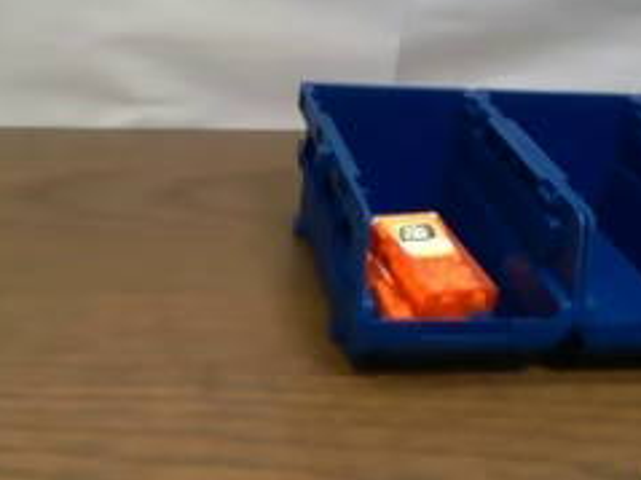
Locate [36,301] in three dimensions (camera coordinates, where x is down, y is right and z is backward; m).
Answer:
(0.031, -0.142, -0.419)

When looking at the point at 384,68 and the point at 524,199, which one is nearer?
the point at 524,199

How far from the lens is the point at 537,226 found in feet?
1.367

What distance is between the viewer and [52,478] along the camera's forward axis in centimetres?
32.2

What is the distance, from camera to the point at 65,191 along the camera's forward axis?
0.522 metres

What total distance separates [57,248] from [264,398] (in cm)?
16.0

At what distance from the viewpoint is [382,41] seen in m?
0.614

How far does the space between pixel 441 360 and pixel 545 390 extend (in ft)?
0.158

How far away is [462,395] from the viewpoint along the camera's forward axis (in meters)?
0.399

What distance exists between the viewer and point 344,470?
0.349 m

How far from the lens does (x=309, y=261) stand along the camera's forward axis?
486 millimetres

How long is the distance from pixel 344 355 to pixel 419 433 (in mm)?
57

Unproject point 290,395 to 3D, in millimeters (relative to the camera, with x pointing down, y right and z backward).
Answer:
(69, -14, -385)

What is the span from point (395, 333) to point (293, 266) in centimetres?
10.6

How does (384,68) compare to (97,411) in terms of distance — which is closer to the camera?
(97,411)

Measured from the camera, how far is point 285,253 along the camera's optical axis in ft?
1.612

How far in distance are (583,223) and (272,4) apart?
0.286 metres

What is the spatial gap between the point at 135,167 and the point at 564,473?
0.328 m

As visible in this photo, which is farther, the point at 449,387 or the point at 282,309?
the point at 282,309

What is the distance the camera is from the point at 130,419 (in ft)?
1.171

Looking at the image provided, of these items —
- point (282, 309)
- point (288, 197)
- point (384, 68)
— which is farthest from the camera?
point (384, 68)

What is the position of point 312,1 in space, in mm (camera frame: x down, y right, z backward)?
(-159, -7, -589)

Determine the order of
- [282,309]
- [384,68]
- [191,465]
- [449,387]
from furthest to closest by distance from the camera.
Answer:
[384,68], [282,309], [449,387], [191,465]
